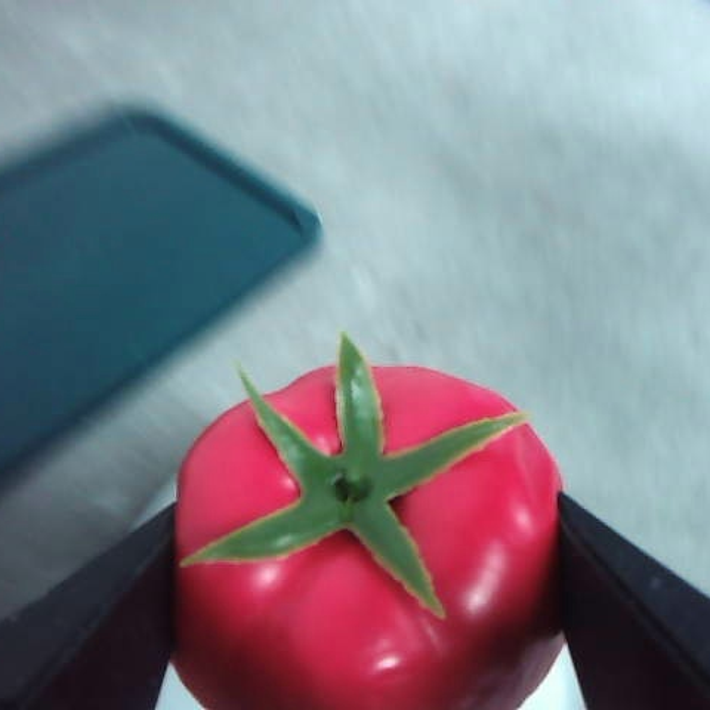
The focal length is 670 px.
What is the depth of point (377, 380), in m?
0.125
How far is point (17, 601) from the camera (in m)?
0.239
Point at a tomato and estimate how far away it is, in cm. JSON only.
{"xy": [374, 573], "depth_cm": 9.5}
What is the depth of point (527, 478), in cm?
10.8
